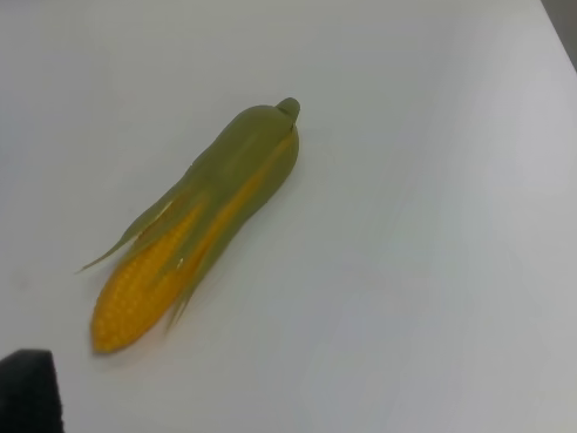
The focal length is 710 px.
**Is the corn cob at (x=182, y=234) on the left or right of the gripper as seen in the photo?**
Confirmed: left.

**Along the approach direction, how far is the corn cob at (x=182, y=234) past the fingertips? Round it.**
0.28 m along the approach axis.

